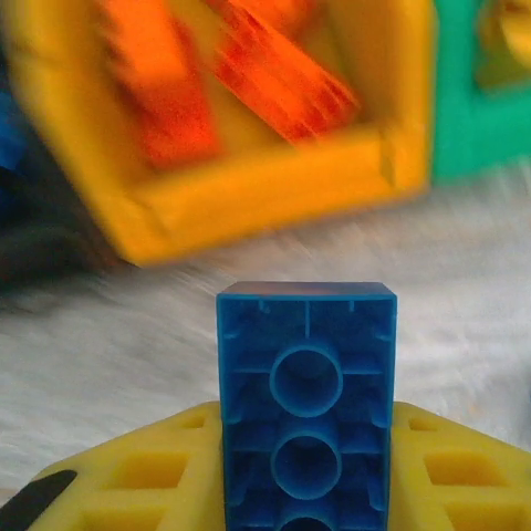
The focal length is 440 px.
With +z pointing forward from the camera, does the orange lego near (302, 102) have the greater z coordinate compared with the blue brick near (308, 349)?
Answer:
yes
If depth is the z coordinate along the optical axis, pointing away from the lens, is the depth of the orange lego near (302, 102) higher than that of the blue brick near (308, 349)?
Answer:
yes
